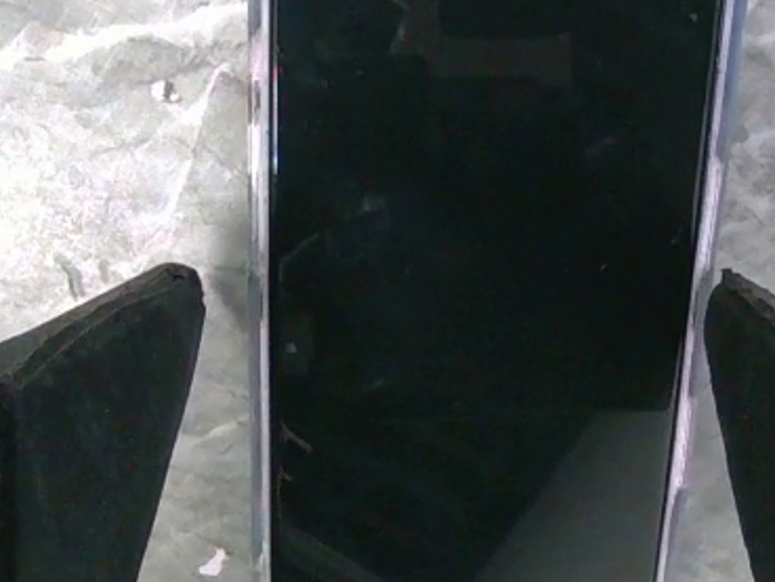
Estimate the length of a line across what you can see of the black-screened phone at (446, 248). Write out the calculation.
True span: about 7.8 cm
Opposite edges: (253, 248), (713, 248)
Span in pixels = 713 - 253 = 460 px
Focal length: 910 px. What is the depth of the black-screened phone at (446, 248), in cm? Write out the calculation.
Depth = focal length * true span / span in pixels = 910 * 7.8 / 460 = 15.4 cm
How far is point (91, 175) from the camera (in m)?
0.155
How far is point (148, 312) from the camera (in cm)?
12.7
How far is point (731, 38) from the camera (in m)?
0.149
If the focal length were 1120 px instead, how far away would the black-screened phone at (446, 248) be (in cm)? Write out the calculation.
Depth = focal length * true span / span in pixels = 1120 * 7.8 / 460 = 19.0 cm
